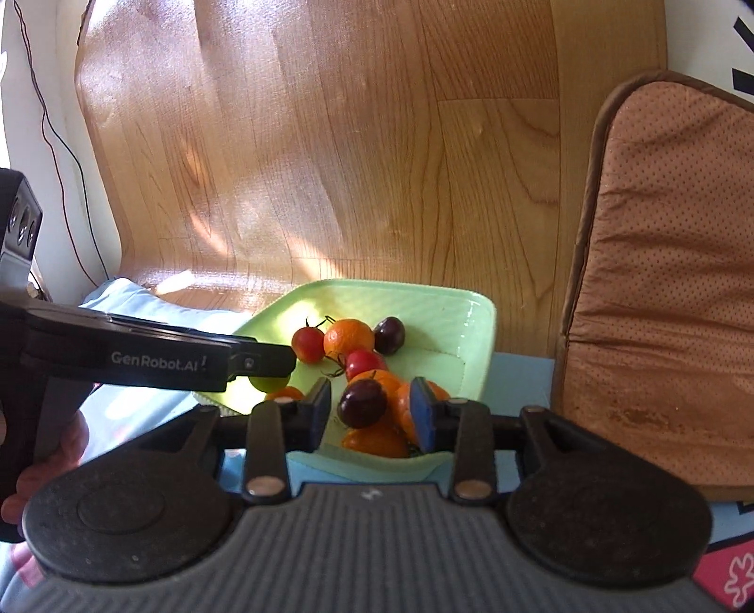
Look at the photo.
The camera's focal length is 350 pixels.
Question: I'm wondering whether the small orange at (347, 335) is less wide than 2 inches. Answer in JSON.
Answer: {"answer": true}

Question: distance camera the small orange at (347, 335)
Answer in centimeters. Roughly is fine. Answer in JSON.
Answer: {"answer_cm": 26}

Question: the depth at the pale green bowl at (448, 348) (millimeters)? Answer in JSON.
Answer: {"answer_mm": 277}

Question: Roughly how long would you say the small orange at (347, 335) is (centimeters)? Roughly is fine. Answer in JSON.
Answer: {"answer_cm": 4}

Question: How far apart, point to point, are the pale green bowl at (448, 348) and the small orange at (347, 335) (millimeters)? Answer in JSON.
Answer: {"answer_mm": 83}

